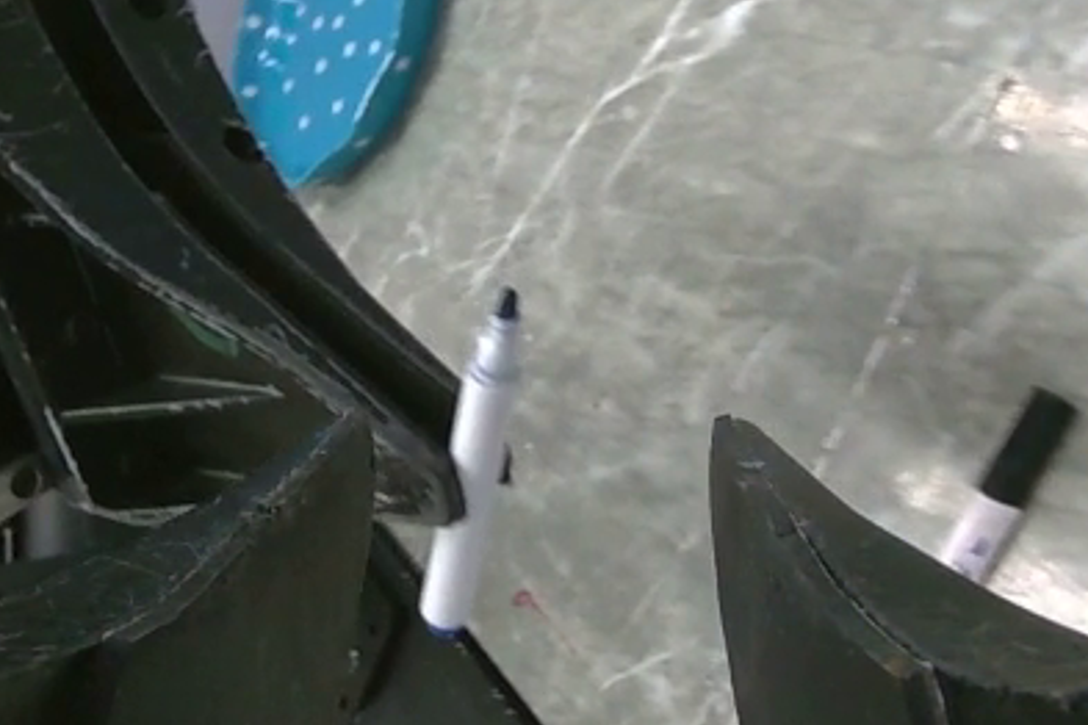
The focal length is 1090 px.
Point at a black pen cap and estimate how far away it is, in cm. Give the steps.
Pixel: (1011, 480)
Opposite edges: (999, 501), (1059, 395)
Size in pixels = √((1059 - 999)² + (501 - 395)²) = 122 px
Real size ≈ 3.1 cm
Depth = focal length · real size / size in pixels = 1090 · 3.1 / 122 = 27.7 cm
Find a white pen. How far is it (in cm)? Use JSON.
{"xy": [494, 372], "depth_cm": 17.4}
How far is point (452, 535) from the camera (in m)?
0.195
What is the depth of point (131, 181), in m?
0.192
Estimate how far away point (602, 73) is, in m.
0.436
